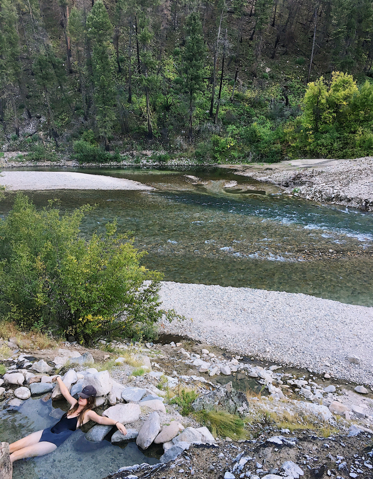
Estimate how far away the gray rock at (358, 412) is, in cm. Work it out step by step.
Edge pixels: (351, 411), (365, 411)
Physical size ≈ 29.5 cm
Apparent size = 365 - 351 = 14 px
Focal length ≈ 290 px
Depth = focal length · physical size / apparent size = 290 · 29.5 / 14 = 611.1 cm
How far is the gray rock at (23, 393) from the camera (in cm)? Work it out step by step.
Edge pixels: (13, 393), (30, 393)
Physical size ≈ 31.0 cm
Apparent size = 30 - 13 = 17 px
Depth = focal length · physical size / apparent size = 290 · 31.0 / 17 = 528.8 cm
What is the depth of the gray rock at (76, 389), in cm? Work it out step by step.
Edge pixels: (83, 380), (70, 393)
Physical size ≈ 34.5 cm
Apparent size = √((83 - 70)² + (393 - 380)²) = 18 px
Depth = focal length · physical size / apparent size = 290 · 34.5 / 18 = 555.8 cm
